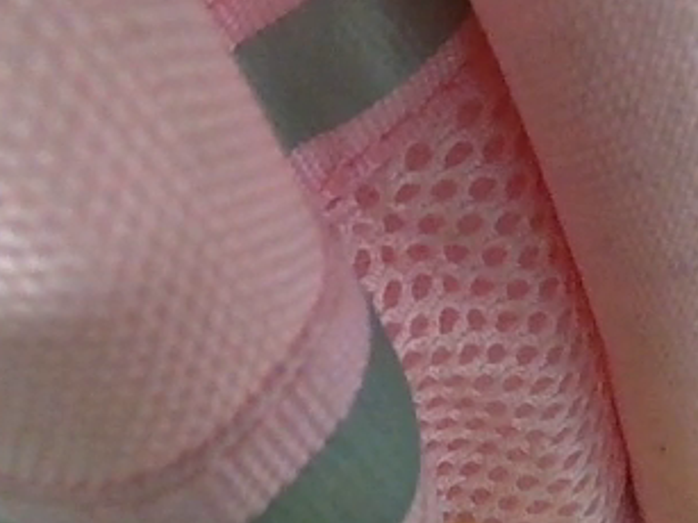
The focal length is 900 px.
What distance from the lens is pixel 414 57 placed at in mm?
82

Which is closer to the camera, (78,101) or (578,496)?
(78,101)

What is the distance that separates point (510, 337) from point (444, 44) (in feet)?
0.100

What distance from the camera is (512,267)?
0.089 m

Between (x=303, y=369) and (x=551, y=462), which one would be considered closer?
(x=303, y=369)

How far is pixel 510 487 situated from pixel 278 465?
2.04 inches

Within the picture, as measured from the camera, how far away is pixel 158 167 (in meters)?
0.048

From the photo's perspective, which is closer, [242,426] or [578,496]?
[242,426]

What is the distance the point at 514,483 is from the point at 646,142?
43 mm

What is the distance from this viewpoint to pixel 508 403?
0.309ft

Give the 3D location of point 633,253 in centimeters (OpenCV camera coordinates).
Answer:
(2.6, -0.1, 8.0)

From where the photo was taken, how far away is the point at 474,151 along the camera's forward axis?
0.085m

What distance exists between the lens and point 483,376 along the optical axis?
9.4 cm

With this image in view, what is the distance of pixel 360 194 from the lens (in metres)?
0.088

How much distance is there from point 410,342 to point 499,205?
17 millimetres

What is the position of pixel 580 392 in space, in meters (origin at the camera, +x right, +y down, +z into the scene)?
(0.025, 0.014, 0.094)

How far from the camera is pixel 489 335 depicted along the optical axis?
0.091 meters

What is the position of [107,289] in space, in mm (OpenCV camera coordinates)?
(-13, 1, 48)

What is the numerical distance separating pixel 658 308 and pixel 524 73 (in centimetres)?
2.6

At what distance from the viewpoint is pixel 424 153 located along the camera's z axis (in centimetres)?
8.6
